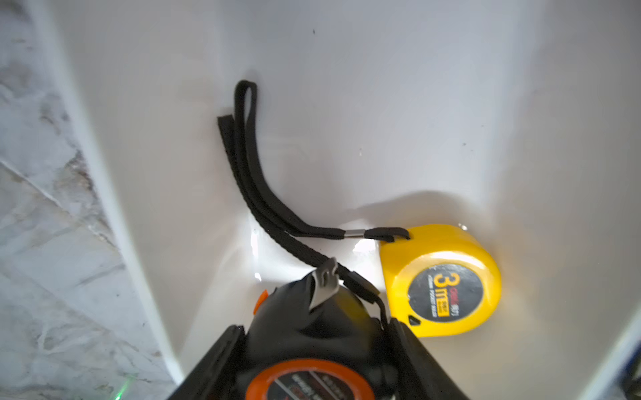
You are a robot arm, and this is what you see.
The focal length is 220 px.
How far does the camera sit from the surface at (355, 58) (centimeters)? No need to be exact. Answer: 10 cm
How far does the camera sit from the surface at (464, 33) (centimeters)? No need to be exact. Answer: 9 cm
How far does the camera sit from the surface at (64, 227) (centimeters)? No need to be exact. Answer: 15 cm
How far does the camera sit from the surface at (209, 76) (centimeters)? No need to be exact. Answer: 11 cm
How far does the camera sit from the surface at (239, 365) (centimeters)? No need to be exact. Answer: 8 cm
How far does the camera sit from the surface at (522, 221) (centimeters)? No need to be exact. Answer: 10 cm
